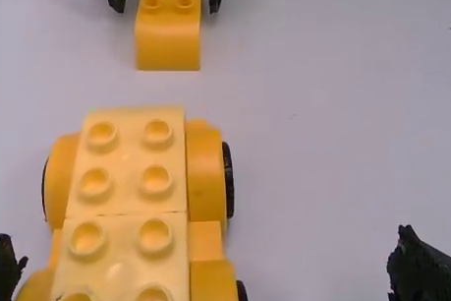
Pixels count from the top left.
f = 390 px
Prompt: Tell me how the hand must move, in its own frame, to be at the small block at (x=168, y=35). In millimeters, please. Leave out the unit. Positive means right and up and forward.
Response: (-15, 27, 113)

